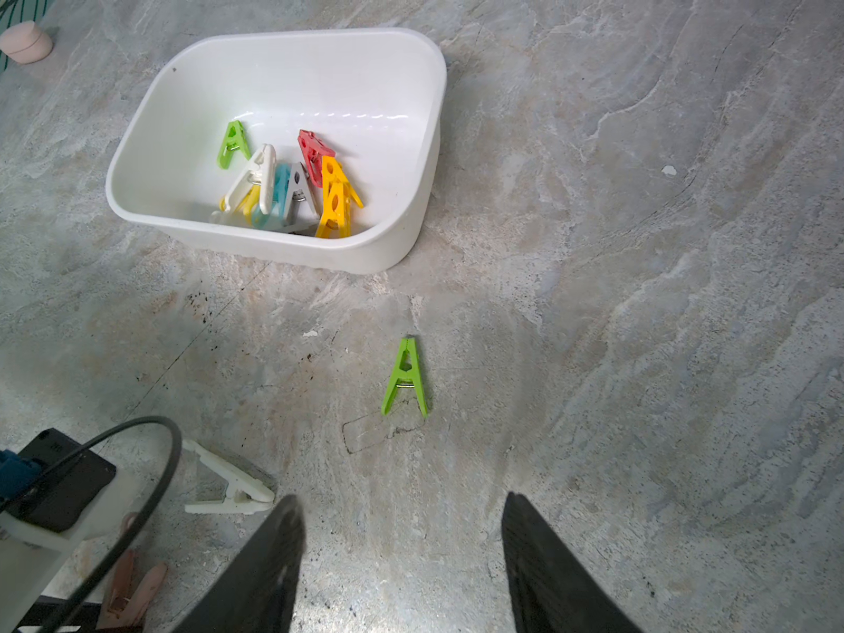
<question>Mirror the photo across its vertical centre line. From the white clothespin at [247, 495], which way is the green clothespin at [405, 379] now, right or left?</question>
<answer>left</answer>
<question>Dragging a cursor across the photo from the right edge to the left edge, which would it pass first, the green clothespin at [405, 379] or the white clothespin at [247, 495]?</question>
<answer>the green clothespin</answer>
